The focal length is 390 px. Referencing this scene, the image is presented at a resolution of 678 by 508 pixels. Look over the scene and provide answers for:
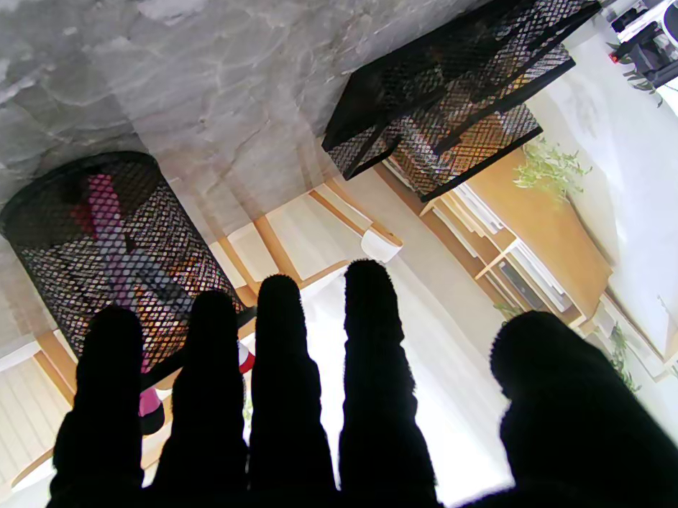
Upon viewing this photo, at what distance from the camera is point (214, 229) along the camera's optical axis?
1.344 ft

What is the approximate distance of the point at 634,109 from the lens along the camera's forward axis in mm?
819

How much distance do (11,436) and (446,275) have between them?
0.518m

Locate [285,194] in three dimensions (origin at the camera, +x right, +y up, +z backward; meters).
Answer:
(-0.064, 0.070, -0.460)

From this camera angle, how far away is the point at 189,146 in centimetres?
20.7

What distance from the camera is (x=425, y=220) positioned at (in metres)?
0.560

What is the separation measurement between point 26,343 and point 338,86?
1.301 feet

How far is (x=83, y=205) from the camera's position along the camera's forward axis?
0.531ft

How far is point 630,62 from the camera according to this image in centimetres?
87.6

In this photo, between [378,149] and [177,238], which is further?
[378,149]

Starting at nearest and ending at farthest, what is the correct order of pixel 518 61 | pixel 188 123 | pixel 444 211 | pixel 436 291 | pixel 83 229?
pixel 83 229
pixel 188 123
pixel 518 61
pixel 436 291
pixel 444 211

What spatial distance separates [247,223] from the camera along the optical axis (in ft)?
1.599

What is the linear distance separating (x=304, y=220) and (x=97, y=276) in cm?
35.9

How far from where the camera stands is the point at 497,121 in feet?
1.095

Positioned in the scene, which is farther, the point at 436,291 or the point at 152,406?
the point at 436,291

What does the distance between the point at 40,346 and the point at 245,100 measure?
0.368 metres

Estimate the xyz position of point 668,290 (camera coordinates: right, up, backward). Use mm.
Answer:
(544, -61, -710)

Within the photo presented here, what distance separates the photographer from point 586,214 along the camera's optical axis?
69.0cm

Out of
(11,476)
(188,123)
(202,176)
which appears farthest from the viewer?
(11,476)

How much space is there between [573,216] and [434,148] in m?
0.459

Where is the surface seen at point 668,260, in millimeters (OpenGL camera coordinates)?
(558, -11, -729)

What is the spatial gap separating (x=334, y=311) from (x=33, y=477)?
348 mm

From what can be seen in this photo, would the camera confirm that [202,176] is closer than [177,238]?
No
